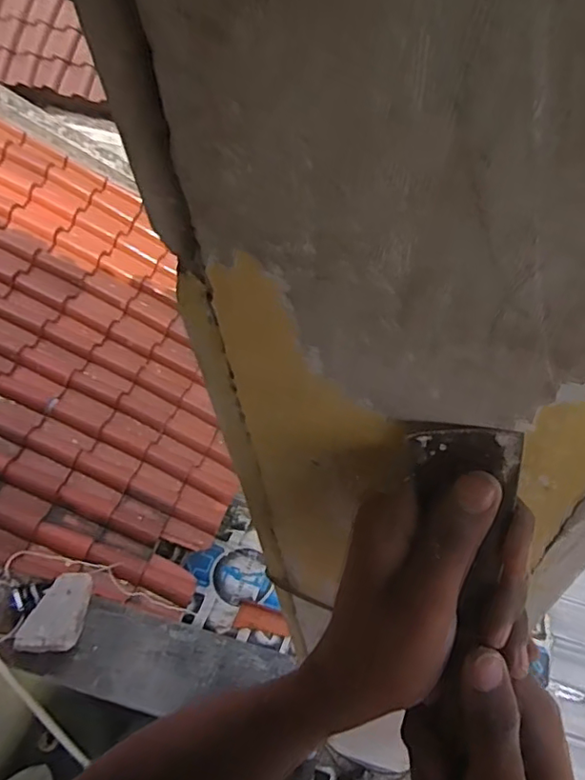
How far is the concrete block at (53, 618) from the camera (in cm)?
149.7
